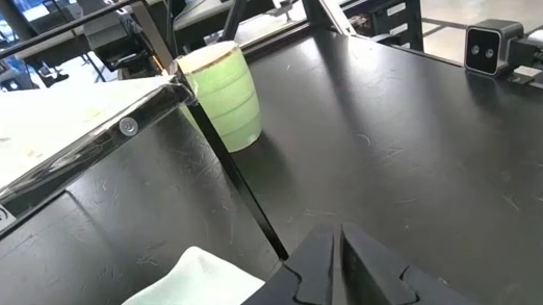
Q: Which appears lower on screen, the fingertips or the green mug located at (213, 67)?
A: The fingertips.
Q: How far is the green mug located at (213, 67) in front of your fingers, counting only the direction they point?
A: 254 mm.
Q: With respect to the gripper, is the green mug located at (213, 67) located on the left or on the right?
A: Left.
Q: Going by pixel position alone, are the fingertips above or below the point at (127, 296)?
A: Above.
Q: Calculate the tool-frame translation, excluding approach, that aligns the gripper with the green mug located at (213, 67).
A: 102 mm left; 48 mm up.
